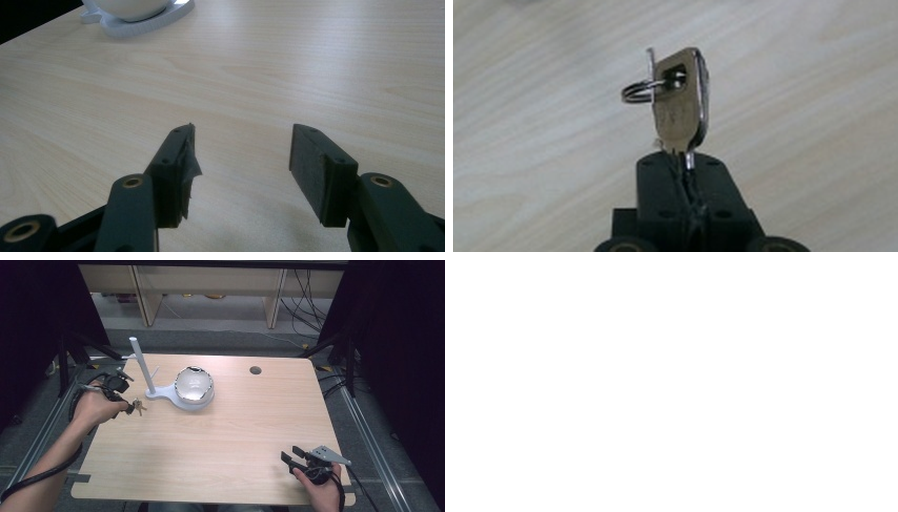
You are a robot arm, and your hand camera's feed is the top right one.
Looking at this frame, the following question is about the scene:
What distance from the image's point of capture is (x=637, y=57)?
0.825 feet

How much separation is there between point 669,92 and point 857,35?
18.9 cm

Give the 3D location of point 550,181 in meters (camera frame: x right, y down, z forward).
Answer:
(-0.074, 0.033, 0.238)

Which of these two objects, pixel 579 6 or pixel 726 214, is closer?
pixel 726 214

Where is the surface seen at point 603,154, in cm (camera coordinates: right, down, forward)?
(-4.3, 1.7, 24.2)

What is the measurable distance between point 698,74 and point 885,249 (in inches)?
8.06

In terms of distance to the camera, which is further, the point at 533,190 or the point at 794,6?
the point at 794,6

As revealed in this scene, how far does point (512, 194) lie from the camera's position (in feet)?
0.772

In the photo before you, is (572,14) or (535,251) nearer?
(535,251)

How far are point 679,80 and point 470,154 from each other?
18.1 centimetres

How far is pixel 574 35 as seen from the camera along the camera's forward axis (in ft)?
0.825

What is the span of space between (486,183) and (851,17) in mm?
241

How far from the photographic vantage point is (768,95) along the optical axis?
0.252m

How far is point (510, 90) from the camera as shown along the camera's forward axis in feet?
0.802

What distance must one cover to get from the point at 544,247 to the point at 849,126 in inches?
7.65

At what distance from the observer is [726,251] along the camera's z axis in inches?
3.12

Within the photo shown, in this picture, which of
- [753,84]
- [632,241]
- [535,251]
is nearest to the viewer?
[632,241]

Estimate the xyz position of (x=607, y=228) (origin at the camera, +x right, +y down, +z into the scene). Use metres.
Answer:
(-0.040, 0.060, 0.236)

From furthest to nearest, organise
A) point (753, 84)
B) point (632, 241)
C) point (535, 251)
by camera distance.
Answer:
point (753, 84)
point (535, 251)
point (632, 241)

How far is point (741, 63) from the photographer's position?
254 millimetres

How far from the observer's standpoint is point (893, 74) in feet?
0.848

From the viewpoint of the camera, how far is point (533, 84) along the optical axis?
9.67 inches

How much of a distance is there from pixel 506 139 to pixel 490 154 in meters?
0.014
